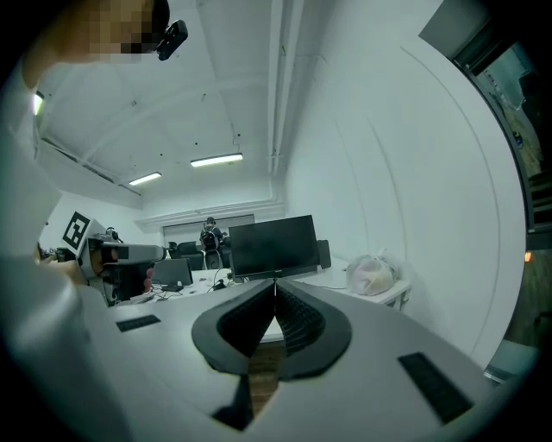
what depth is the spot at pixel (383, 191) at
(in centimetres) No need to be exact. The spot at pixel (383, 191) sits about 65 centimetres away.
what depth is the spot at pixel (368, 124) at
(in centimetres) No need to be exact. The spot at pixel (368, 124) sits about 61 centimetres away.
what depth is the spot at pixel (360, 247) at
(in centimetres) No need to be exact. The spot at pixel (360, 247) sits about 93 centimetres away.
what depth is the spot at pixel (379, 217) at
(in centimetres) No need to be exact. The spot at pixel (379, 217) sits about 71 centimetres away.
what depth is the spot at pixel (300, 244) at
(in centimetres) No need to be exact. The spot at pixel (300, 244) sits about 90 centimetres away.
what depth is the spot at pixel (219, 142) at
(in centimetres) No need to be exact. The spot at pixel (219, 142) sits about 267 centimetres away.
